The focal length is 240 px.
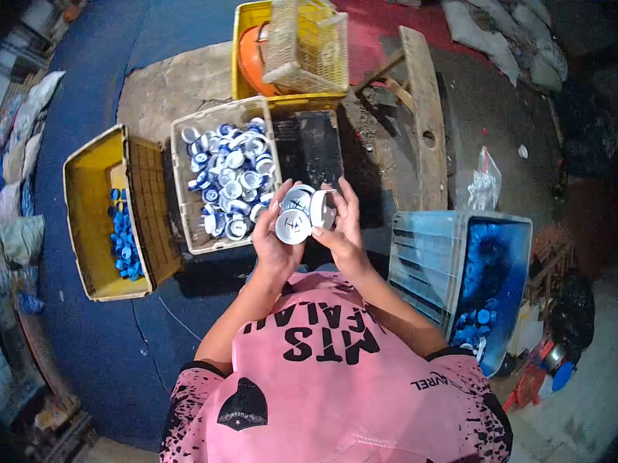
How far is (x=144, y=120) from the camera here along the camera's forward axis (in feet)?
3.916

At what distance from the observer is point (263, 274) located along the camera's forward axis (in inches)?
14.93

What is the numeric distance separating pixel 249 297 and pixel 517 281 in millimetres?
871

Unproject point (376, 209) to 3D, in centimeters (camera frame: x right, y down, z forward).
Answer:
(43.6, -14.4, 147.7)

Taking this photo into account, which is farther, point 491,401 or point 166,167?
point 166,167

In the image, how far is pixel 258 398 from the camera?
0.179 m

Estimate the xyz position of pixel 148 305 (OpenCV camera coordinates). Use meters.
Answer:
(-1.145, 0.526, 1.343)

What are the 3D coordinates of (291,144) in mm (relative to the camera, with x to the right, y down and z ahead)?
(-70, -334, 872)

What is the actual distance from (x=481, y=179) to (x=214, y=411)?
1956mm

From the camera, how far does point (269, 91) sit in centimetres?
78.3

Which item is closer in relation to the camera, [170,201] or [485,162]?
[170,201]

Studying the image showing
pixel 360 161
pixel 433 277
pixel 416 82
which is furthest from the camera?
pixel 360 161

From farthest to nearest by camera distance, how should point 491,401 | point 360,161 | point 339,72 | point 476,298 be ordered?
point 360,161
point 339,72
point 476,298
point 491,401

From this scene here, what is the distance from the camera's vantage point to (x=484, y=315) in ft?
2.207

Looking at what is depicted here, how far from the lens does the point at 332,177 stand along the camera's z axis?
0.880m

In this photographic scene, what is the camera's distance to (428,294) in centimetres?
60.8

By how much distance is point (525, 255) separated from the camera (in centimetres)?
56.7

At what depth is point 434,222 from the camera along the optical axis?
23.84 inches

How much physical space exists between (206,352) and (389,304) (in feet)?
1.074

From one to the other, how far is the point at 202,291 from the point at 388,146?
5.108 ft

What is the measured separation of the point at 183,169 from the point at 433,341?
85.0 cm

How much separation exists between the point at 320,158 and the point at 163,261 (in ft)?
2.381
